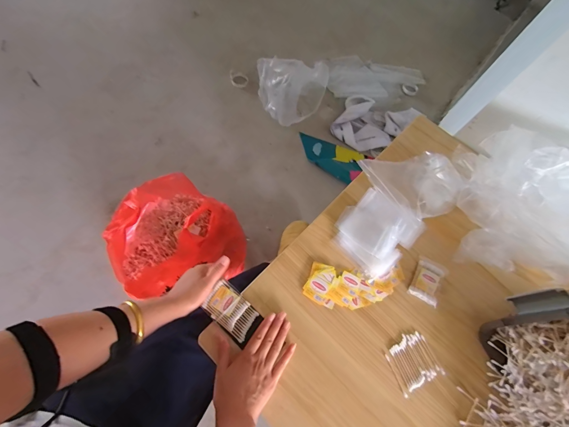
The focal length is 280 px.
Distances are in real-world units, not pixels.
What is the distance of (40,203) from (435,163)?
4.693ft

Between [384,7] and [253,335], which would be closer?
[253,335]

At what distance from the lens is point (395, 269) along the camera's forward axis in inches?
23.31

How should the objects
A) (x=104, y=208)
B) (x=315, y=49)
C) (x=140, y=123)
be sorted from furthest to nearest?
(x=315, y=49) > (x=140, y=123) > (x=104, y=208)

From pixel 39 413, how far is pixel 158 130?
1110 millimetres

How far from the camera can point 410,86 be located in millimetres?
1630

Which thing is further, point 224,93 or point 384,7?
point 384,7

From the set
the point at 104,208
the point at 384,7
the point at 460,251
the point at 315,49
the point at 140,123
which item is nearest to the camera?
the point at 460,251

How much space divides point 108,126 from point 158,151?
27.8 centimetres

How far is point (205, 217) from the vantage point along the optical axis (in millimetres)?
944

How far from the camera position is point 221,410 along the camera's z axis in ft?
1.36

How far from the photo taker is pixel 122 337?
1.237 ft

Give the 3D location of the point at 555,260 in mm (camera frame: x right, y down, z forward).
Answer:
(479, 84, 501)

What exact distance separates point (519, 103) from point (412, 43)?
69.80 inches

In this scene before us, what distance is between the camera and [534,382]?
47.7 cm

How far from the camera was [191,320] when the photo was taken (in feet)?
1.81

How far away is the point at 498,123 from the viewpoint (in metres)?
0.67

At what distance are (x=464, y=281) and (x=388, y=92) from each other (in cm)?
129.4

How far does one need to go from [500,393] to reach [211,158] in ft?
3.77

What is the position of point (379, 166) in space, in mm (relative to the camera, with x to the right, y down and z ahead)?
(214, -105, 641)

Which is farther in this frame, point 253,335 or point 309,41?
point 309,41

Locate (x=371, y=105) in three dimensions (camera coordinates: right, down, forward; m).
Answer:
(0.439, -0.546, 1.439)

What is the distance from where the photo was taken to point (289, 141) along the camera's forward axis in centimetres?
131.0
